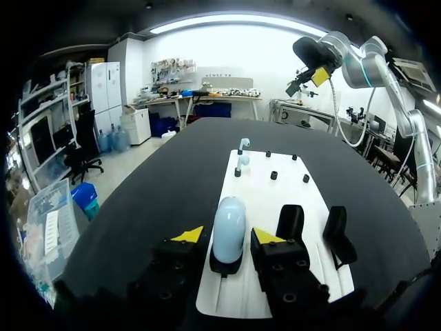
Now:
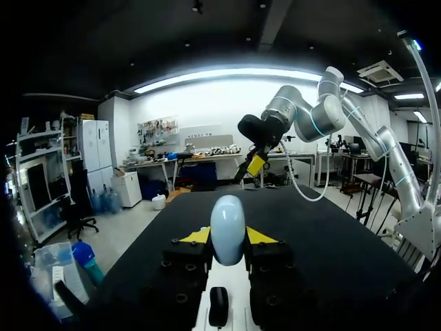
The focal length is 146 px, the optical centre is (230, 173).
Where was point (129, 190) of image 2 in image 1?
[138, 127]
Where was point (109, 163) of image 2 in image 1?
[119, 102]
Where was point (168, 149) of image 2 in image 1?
[183, 87]
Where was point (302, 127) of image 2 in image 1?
[351, 72]
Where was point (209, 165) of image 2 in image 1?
[224, 106]
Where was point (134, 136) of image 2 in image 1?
[146, 75]
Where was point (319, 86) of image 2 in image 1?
[365, 46]
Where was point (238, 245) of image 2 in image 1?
on the gripper
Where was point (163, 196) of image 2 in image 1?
[174, 132]
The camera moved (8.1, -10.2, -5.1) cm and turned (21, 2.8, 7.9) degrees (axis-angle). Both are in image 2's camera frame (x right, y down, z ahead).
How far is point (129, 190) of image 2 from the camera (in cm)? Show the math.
Match in image 1: (138, 127)
Lens distortion: too large to triangulate
Depth by eye ≈ 217.3 cm
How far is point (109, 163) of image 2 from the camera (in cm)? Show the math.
Match in image 1: (119, 102)
Lens distortion: too large to triangulate
Depth by eye ≈ 248.9 cm
